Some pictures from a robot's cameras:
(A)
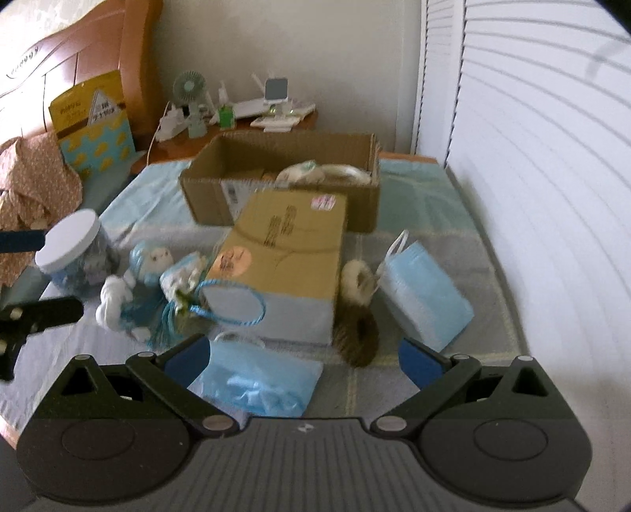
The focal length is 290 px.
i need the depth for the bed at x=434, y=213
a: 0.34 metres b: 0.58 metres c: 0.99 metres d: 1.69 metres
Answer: a: 0.34 metres
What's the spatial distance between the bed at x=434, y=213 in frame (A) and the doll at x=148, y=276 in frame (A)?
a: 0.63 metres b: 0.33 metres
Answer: b: 0.33 metres
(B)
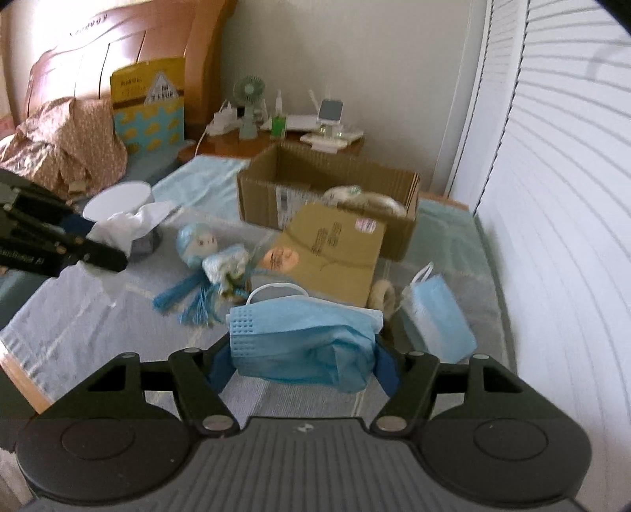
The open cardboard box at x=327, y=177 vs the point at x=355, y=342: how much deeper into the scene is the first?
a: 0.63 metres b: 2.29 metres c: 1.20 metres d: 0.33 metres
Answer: d: 0.33 metres
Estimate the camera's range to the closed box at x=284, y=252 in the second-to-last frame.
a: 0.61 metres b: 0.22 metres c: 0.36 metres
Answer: b: 0.22 metres
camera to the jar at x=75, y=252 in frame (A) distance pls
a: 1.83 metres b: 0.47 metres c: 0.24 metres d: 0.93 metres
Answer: c: 0.24 metres
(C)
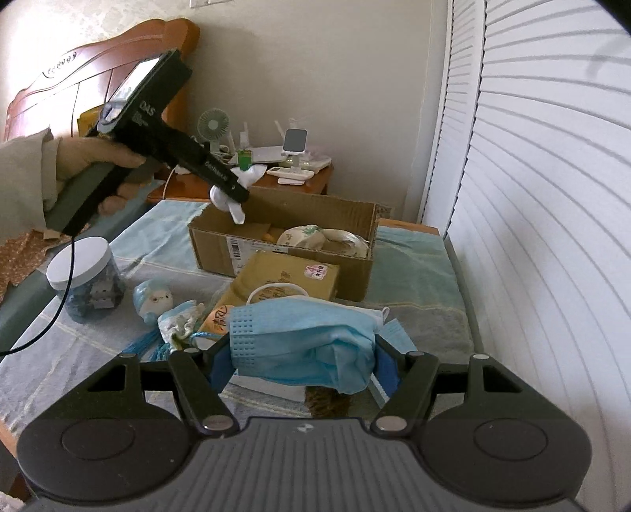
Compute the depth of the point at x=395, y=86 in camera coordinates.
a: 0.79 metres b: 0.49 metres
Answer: a: 0.79 metres
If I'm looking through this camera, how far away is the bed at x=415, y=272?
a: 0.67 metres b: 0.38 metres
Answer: b: 0.38 metres
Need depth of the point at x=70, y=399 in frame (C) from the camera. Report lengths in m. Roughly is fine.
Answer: 0.05 metres
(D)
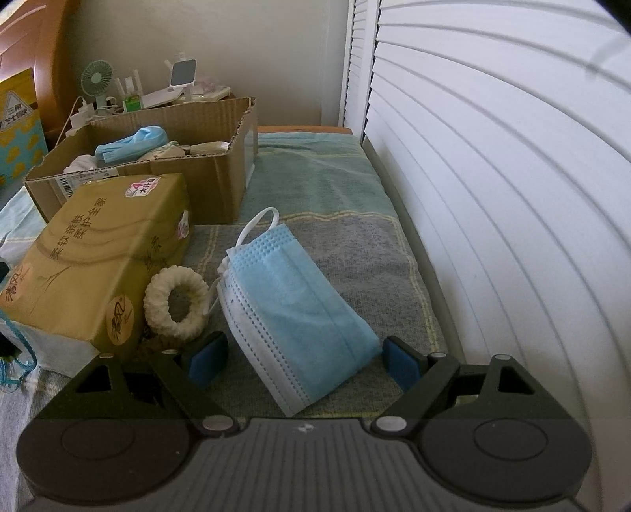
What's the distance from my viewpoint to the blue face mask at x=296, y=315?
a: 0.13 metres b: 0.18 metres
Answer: a: 0.13 metres
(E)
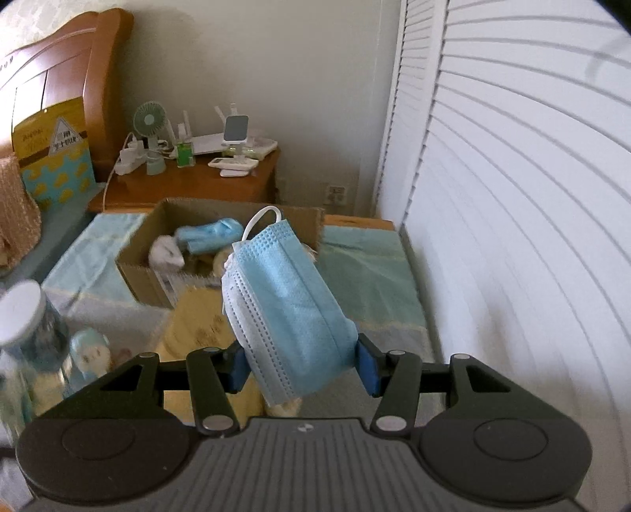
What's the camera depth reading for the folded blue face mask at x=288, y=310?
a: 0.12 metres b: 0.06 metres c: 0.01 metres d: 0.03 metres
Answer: a: 0.12 metres
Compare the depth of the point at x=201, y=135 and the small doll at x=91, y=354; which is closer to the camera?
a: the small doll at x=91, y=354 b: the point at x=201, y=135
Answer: a: the small doll at x=91, y=354
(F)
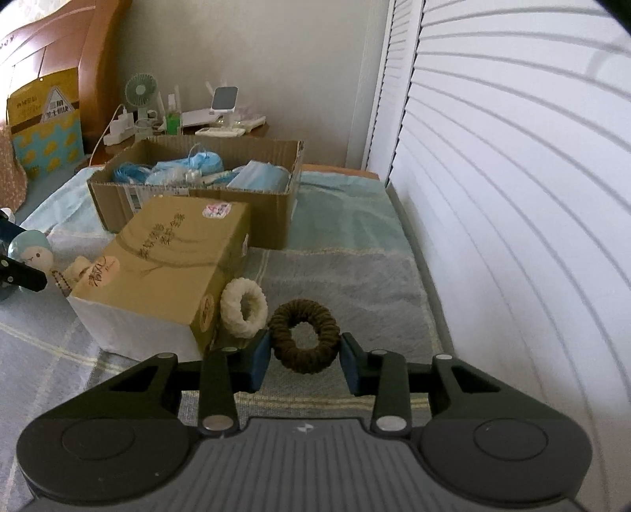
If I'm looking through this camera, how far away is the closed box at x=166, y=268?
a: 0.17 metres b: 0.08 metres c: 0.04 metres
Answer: a: 0.17 metres
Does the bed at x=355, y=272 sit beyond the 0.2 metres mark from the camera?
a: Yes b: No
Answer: a: Yes
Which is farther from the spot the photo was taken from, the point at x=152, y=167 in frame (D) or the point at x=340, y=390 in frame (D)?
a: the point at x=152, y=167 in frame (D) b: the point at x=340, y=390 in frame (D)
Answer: a: the point at x=152, y=167 in frame (D)
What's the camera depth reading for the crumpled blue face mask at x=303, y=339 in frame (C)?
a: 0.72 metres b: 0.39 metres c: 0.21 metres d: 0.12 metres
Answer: d: 0.12 metres
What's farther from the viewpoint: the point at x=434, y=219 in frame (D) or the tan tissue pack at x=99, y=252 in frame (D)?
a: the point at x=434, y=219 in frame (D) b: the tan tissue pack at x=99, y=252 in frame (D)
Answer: a: the point at x=434, y=219 in frame (D)
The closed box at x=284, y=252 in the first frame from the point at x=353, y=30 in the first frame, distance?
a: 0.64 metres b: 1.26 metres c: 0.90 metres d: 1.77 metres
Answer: c: 0.90 metres
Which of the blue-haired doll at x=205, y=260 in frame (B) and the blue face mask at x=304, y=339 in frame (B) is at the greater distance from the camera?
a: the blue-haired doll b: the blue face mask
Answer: a: the blue-haired doll
